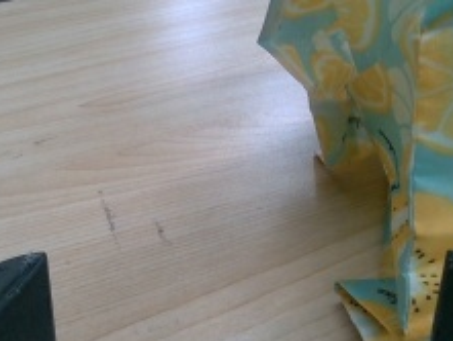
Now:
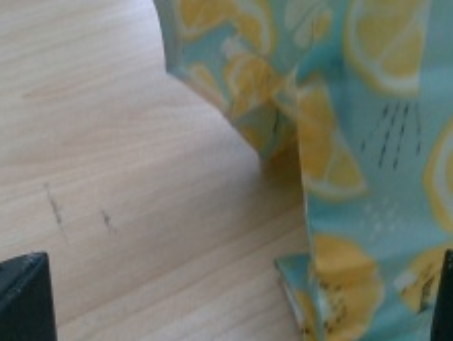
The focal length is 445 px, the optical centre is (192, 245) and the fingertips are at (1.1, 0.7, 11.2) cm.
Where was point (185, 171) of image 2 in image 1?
[241, 190]
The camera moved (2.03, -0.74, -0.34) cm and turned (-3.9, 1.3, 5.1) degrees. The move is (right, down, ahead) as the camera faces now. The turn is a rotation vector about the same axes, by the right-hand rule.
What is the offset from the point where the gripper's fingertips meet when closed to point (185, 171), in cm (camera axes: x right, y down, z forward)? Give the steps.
In image 1: (241, 190)
Lens distortion: small
Corrected for the turn = (241, 190) rotated by (3.9, -1.3, -5.1) degrees = (225, 155)
Shift in x = 225 - 185 = 40 px
Pixels from centre = 225 - 192 = 33 px
Depth = (focal length · move right - pixels from centre · move ahead) / shift = (445 · 2.03 - 33 · (-0.34)) / 40 = (903.35 - (-11.22)) / 40 = 914.57 / 40 = 22.9 cm
Right of the camera = (x - centre x) · depth / focal length = (185 - 192) · 22.9 / 445 = -0.4 cm
Down from the camera = (y - centre y) · depth / focal length = (171 - 245) · 22.9 / 445 = -3.8 cm
From the fingertips = (right, down, depth) - fingertips = (-0.4, -3.8, 22.9) - (1.1, 0.7, 11.2) = (-1.5, -4.5, 11.7) cm
Between the fingers? no
